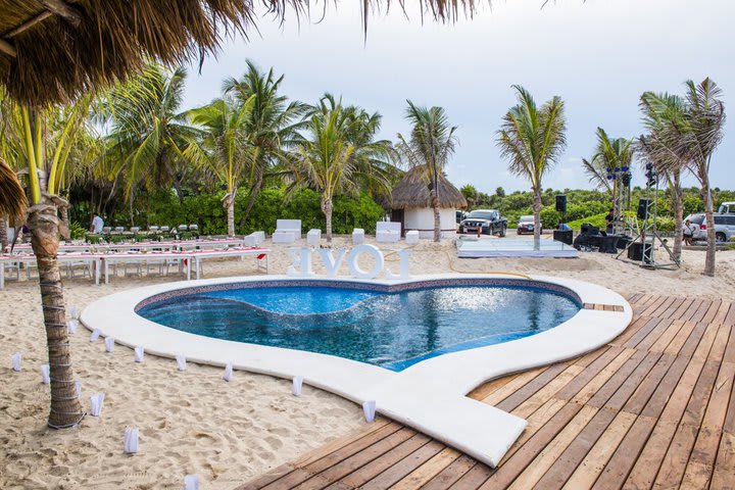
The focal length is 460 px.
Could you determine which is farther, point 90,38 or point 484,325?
point 484,325

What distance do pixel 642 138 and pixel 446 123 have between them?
6.31 metres

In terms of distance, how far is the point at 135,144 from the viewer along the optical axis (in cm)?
2000

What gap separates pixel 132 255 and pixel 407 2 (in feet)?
32.5

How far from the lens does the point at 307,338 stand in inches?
269

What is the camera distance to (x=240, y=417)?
3.50 m

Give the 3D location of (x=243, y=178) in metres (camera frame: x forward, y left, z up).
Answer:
(20.34, 5.50, 2.97)

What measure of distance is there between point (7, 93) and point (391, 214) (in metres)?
23.6

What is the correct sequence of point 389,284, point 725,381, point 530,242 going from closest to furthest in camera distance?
point 725,381 < point 389,284 < point 530,242

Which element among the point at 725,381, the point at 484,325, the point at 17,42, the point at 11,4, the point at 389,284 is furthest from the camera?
the point at 389,284

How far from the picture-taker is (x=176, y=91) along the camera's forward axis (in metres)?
20.8

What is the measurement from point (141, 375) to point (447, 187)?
21.7 meters

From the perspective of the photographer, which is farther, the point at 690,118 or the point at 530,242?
the point at 530,242

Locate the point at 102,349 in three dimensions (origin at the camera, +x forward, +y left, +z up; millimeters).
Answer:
(5340, 3085, -1219)

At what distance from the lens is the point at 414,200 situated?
23.6 m

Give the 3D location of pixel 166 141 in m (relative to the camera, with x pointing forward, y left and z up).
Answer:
(19.94, 8.72, 4.51)

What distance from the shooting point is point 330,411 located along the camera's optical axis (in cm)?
358

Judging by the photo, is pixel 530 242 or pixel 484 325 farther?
pixel 530 242

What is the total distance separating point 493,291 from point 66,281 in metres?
9.72

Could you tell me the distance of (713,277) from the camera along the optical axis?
11.4 m

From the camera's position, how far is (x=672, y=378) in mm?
4113

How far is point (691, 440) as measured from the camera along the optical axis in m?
2.95

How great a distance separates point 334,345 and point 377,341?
2.11 feet
